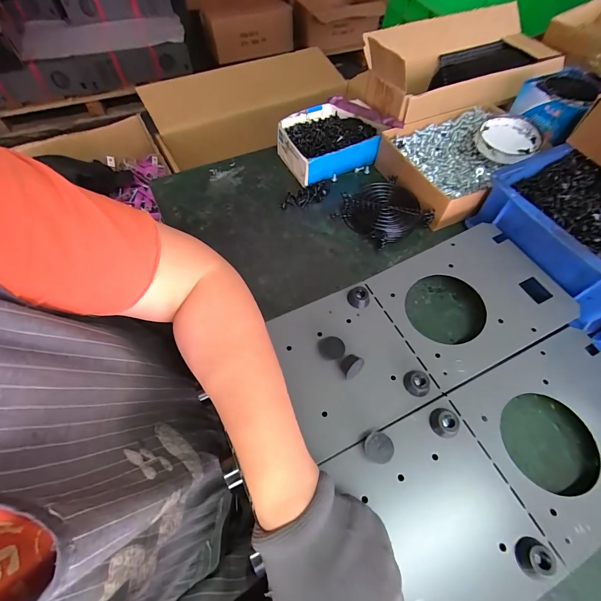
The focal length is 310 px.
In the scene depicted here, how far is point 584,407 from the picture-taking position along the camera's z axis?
30.3 centimetres

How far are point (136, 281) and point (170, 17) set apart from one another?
84.35 inches

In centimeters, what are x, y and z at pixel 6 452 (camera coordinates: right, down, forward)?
(-15.8, 8.2, 16.7)

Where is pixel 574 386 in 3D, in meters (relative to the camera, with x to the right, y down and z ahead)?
(0.276, 0.086, 0.313)

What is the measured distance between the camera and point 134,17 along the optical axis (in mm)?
1684

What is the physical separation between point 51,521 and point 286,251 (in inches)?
13.13

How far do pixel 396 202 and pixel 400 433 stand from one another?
11.62 inches

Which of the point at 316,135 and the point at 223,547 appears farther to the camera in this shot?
the point at 316,135

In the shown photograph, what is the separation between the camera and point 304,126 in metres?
0.499

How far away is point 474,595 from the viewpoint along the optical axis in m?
0.234

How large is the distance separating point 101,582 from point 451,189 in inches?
20.84

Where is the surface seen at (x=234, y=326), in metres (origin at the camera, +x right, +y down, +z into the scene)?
(-0.054, 0.021, 0.252)

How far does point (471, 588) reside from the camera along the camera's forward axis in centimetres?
23.7

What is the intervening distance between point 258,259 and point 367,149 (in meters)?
0.242

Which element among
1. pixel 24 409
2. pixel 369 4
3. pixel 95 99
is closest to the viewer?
pixel 24 409

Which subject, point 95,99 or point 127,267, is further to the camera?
point 95,99

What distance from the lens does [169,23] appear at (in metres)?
1.649

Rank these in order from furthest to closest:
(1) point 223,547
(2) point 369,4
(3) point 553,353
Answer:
(2) point 369,4
(1) point 223,547
(3) point 553,353

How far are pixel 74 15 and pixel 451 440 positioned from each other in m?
2.485

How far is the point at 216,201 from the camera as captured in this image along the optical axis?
0.459 metres

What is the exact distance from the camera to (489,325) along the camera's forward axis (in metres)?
0.340

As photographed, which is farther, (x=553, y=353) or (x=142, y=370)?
(x=553, y=353)

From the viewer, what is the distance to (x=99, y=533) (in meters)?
0.165
